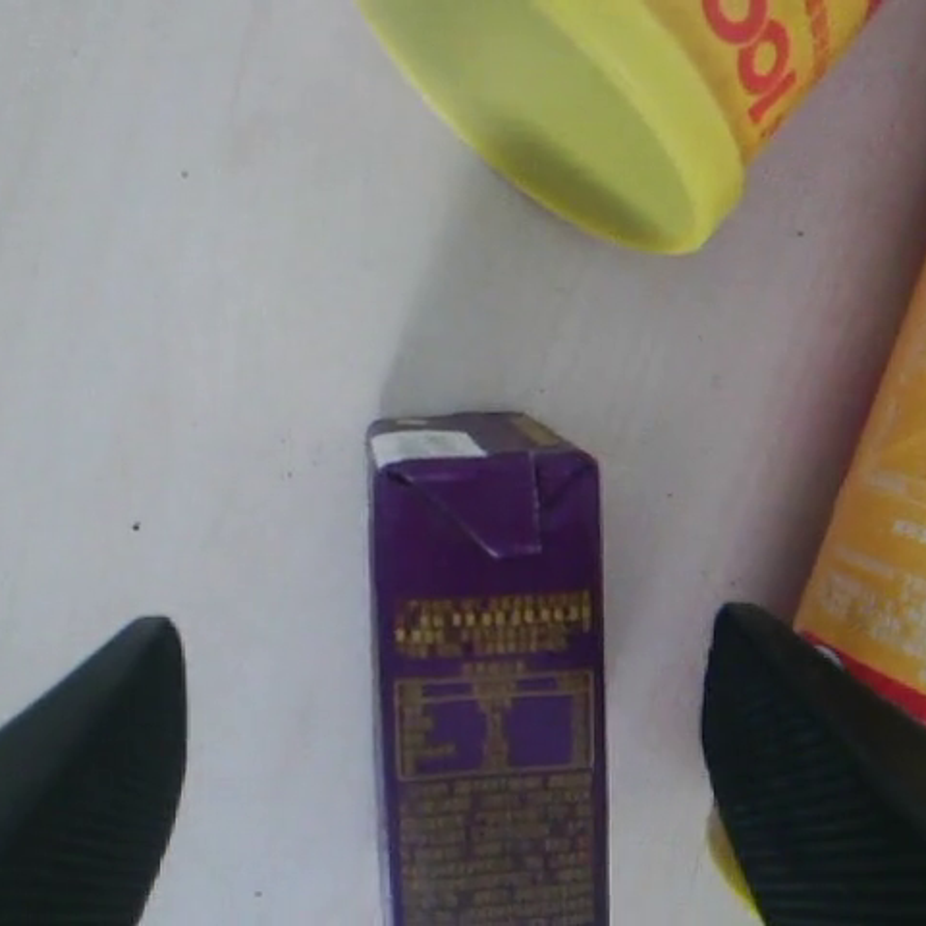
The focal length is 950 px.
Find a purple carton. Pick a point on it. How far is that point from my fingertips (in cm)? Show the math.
Where the fingertips would meet: at (446, 675), depth ≈ 12.0 cm
Purple carton: at (485, 502), depth ≈ 13.0 cm
Ahead = object depth − fingertip depth = 13.0 − 12.0 = 1.0 cm
Right of the fingertips ≈ 0.5 cm
Down from the fingertips ≈ -2.1 cm
Total distance = √(ahead² + right² + down²) = √(1.0² + 0.5² + (-2.1)²) = 2.4 cm
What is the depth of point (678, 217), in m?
0.13
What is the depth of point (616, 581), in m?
0.19
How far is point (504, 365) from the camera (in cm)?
18.3
